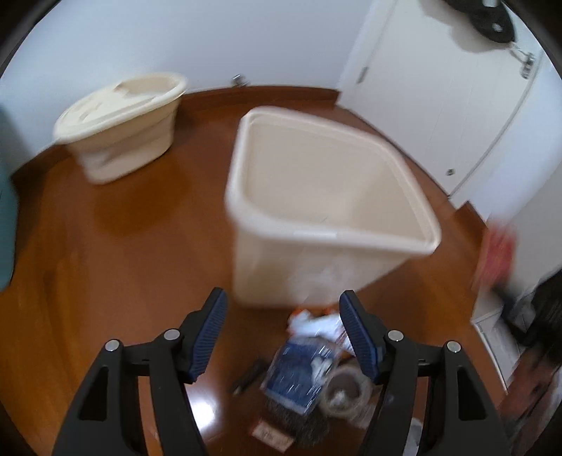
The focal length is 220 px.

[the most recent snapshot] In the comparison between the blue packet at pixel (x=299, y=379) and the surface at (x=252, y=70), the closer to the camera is the blue packet at pixel (x=299, y=379).
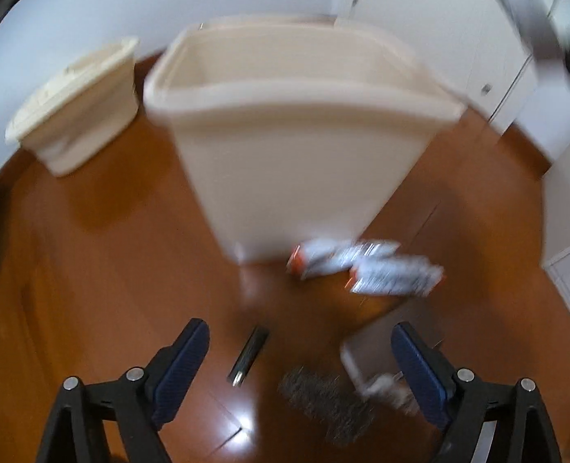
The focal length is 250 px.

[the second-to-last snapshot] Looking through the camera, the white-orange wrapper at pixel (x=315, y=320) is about 30.2 centimetres away.
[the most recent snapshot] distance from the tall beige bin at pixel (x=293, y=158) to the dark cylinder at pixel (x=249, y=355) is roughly 20.0 centimetres
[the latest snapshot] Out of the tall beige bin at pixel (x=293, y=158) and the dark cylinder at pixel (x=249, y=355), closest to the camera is the tall beige bin.
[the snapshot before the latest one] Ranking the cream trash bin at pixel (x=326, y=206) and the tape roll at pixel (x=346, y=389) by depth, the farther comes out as the cream trash bin.
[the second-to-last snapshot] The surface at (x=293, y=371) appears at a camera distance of 25.6 centimetres.
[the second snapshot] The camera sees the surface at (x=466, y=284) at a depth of 30.0 centimetres.
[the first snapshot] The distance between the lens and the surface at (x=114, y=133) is 30.9 centimetres.
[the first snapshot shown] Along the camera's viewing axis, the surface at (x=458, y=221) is 73.9 centimetres out.
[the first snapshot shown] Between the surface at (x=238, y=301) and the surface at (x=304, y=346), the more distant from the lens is the surface at (x=238, y=301).
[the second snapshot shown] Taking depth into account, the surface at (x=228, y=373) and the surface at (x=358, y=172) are 22.8 centimetres apart.
